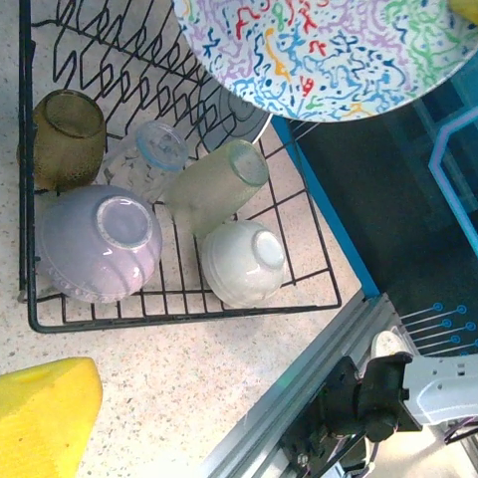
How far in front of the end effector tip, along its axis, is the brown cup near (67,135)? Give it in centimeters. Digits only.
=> 25.5
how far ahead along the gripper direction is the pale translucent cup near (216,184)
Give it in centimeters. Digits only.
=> 32.3
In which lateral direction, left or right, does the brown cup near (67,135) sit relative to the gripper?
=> left
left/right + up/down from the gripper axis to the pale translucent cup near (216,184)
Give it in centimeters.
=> left 8.0, then down 6.3
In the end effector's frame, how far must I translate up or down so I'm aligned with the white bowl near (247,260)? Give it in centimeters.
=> down 15.1
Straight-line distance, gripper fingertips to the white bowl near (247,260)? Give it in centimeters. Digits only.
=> 35.4
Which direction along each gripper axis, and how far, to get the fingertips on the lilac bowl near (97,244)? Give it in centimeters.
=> left 16.1, then down 7.7, then forward 21.2
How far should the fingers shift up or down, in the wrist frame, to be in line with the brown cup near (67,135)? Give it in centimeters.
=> up 0.3
